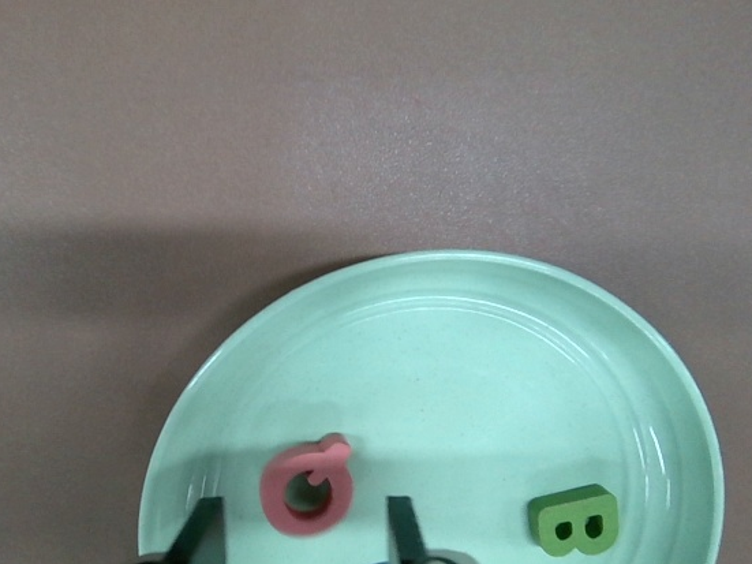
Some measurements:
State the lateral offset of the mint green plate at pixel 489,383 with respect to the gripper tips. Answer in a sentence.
Compared with the fingertips, the mint green plate at pixel 489,383 sits off to the side by 6.5 cm to the right.

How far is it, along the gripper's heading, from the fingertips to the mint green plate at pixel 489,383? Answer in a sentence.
The along-axis distance from the fingertips to the mint green plate at pixel 489,383 works out to 2.9 cm.

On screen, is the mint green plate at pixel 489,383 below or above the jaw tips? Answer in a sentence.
In the image, the mint green plate at pixel 489,383 is above the jaw tips.

